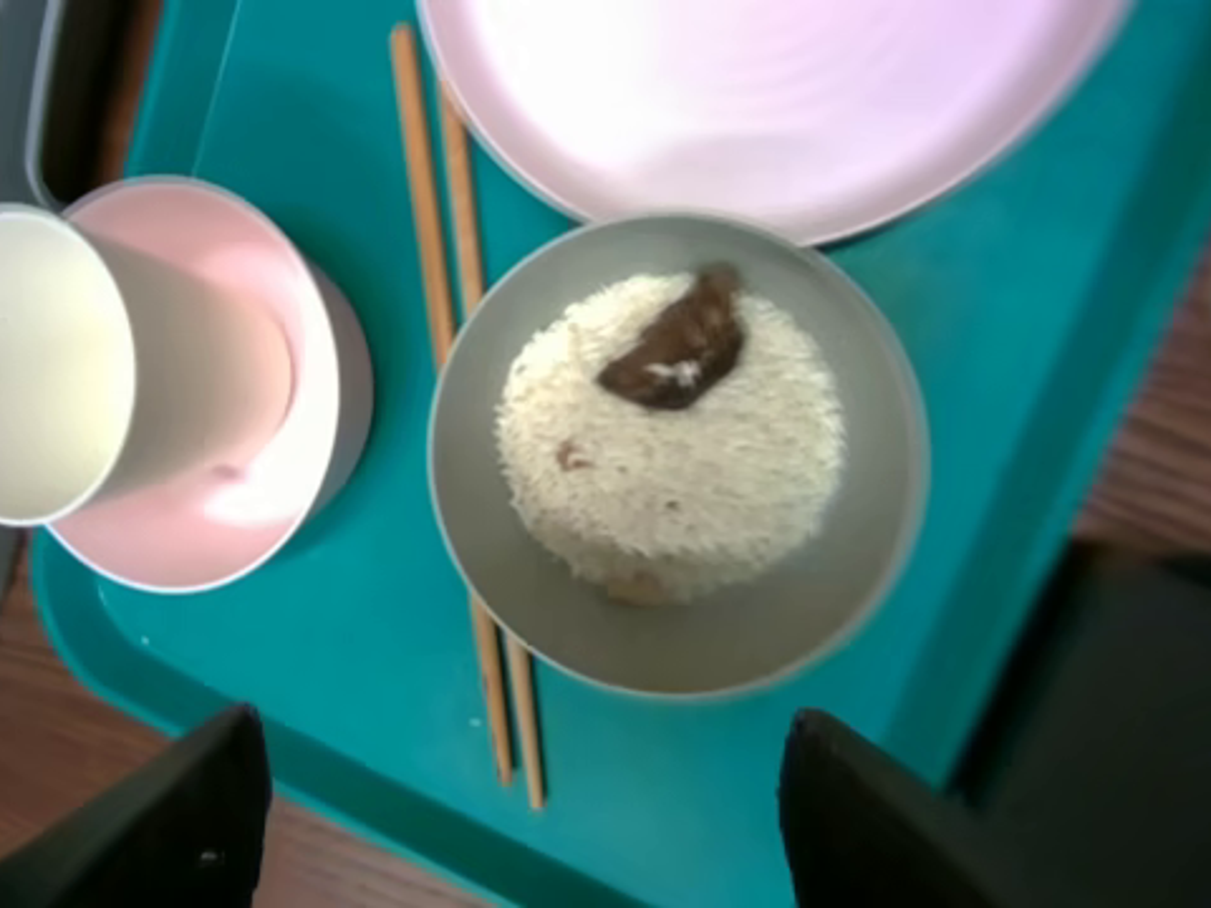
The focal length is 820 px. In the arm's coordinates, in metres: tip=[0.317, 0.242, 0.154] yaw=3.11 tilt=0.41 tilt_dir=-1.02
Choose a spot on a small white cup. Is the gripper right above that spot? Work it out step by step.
Small white cup: at (92, 369)
Where the gripper would land: (643, 527)
Gap right in the picture ~ -0.130 m
Gap up in the picture ~ 0.045 m
Picture right, in the arm's axes = (cos(yaw), sin(yaw)) = (cos(3.11), sin(3.11)) = (-1.000, 0.032)
Picture up, in the arm's axes = (-sin(yaw), cos(yaw)) = (-0.032, -1.000)
Move = gap right * picture right + gap up * picture up = -0.130 * (-1.000, 0.032) + 0.045 * (-0.032, -1.000) = (0.129, -0.049) m
New position = tip + move = (0.317, 0.242) + (0.129, -0.049) = (0.446, 0.193) m
Distance to move = sqrt(0.129**2 + (-0.049)**2) = 0.138 m
Lined up (within 0.02 m)? 0.138 >= 0.02, so no
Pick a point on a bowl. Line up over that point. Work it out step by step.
Bowl: at (720, 644)
Where the gripper would land: (643, 527)
Gap right in the picture ~ 0.024 m
Gap up in the picture ~ -0.026 m
Picture right, in the arm's axes = (cos(yaw), sin(yaw)) = (cos(3.11), sin(3.11)) = (-1.000, 0.032)
Picture up, in the arm's axes = (-sin(yaw), cos(yaw)) = (-0.032, -1.000)
Move = gap right * picture right + gap up * picture up = 0.024 * (-1.000, 0.032) + (-0.026) * (-0.032, -1.000) = (-0.023, 0.027) m
New position = tip + move = (0.317, 0.242) + (-0.023, 0.027) = (0.294, 0.269) m
Distance to move = sqrt((-0.023)**2 + 0.027**2) = 0.035 m
Lined up before moving (within 0.02 m)? 0.035 >= 0.02, so no
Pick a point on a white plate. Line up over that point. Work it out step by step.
White plate: at (798, 114)
Where the gripper would land: (643, 527)
Gap right in the picture ~ 0.040 m
Gap up in the picture ~ 0.116 m
Picture right, in the arm's axes = (cos(yaw), sin(yaw)) = (cos(3.11), sin(3.11)) = (-1.000, 0.032)
Picture up, in the arm's axes = (-sin(yaw), cos(yaw)) = (-0.032, -1.000)
Move = gap right * picture right + gap up * picture up = 0.040 * (-1.000, 0.032) + 0.116 * (-0.032, -1.000) = (-0.044, -0.115) m
New position = tip + move = (0.317, 0.242) + (-0.044, -0.115) = (0.273, 0.127) m
Distance to move = sqrt((-0.044)**2 + (-0.115)**2) = 0.123 m
Lined up before moving (within 0.02 m)? 0.123 >= 0.02, so no
